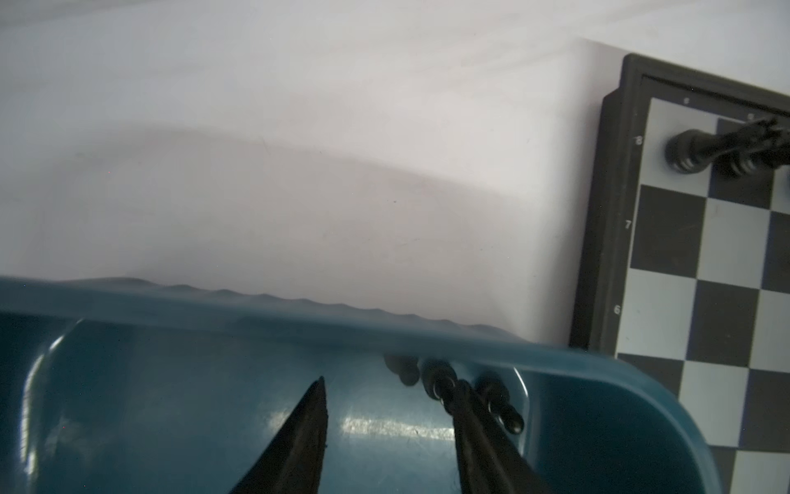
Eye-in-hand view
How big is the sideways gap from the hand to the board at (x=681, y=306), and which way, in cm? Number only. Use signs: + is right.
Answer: +13.4
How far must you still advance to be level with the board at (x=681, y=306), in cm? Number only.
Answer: 3.8
